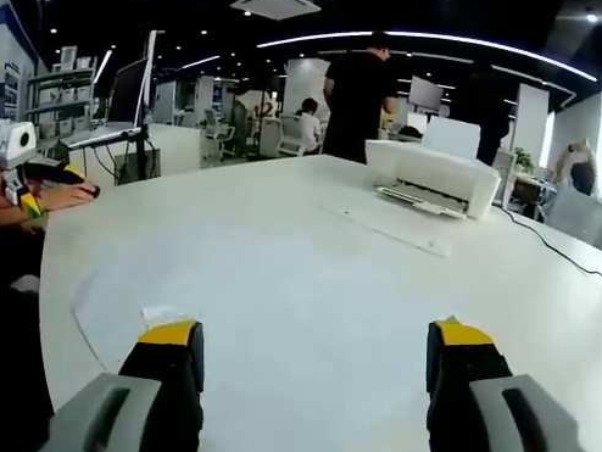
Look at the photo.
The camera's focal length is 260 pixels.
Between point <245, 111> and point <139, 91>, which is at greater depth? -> point <245, 111>
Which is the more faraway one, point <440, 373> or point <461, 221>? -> point <461, 221>
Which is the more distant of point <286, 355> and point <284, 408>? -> point <286, 355>
